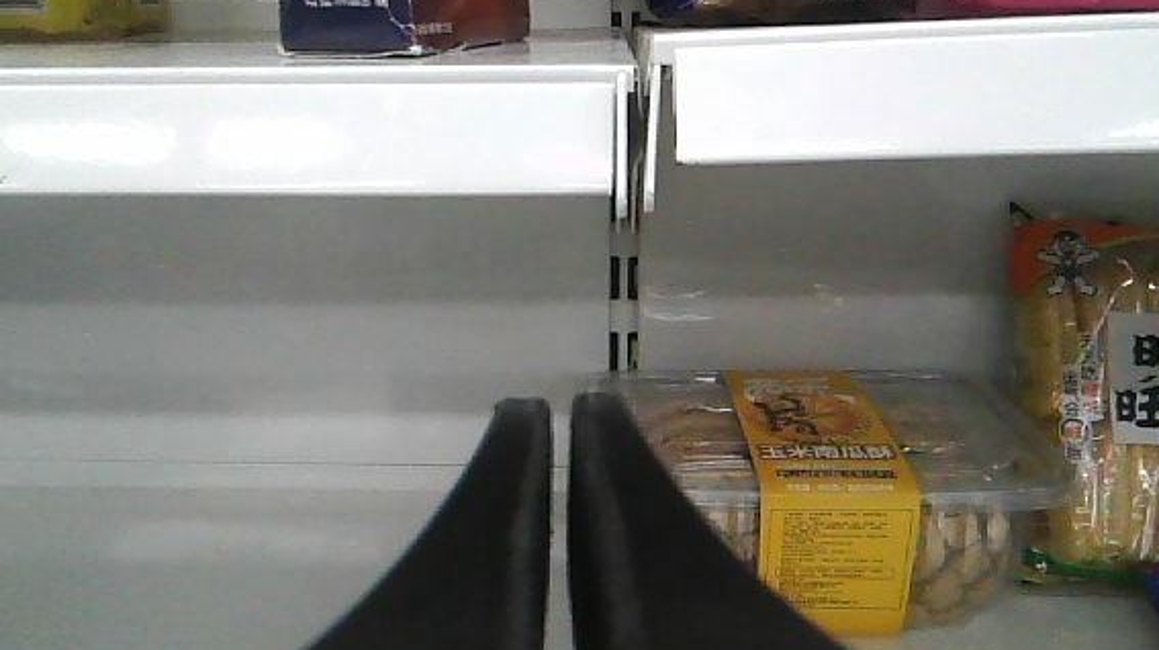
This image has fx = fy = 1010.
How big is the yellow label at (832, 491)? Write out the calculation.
True span ≈ 15.0 cm
Endpoints: (813, 372), (855, 635)
Apparent span = sqrt((855 - 813)^2 + (635 - 372)^2) = 266 px
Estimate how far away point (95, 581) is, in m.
0.57
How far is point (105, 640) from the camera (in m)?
0.52
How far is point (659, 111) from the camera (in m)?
0.25
